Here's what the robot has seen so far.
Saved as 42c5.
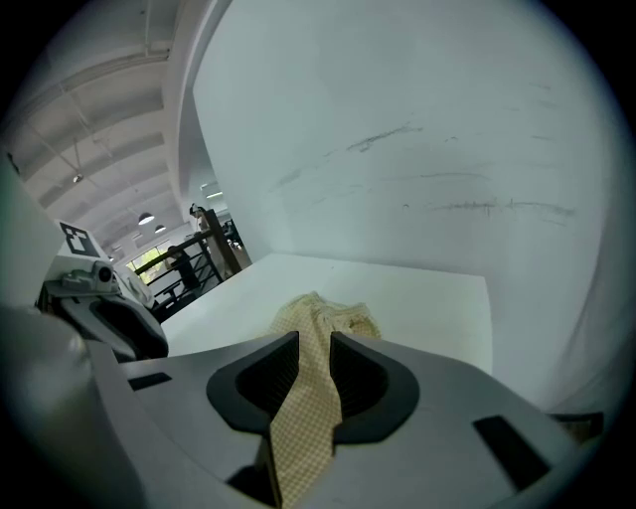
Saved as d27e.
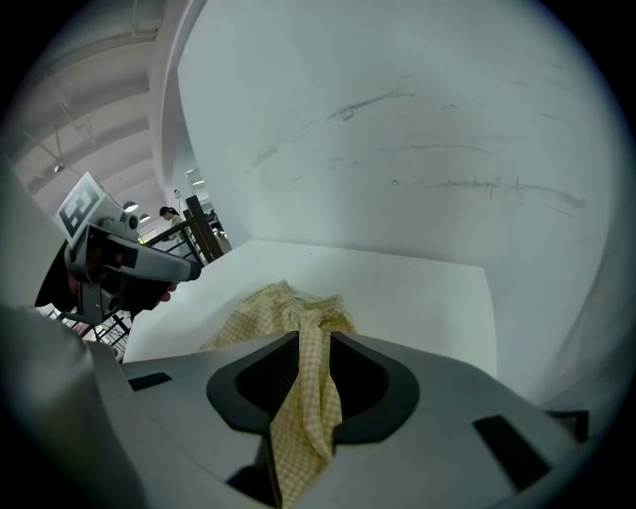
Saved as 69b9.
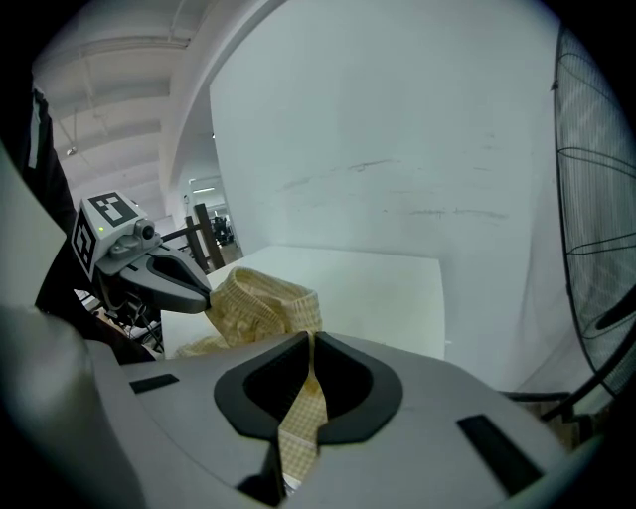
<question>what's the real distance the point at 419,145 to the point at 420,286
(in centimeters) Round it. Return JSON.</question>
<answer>{"estimate_cm": 38}</answer>
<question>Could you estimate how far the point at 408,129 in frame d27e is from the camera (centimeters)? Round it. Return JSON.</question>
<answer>{"estimate_cm": 18}</answer>
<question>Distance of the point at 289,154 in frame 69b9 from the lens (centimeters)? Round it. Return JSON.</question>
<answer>{"estimate_cm": 56}</answer>
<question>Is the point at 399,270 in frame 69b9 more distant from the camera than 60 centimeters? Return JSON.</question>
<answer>{"estimate": false}</answer>
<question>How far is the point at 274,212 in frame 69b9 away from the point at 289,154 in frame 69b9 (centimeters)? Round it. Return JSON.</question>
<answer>{"estimate_cm": 29}</answer>
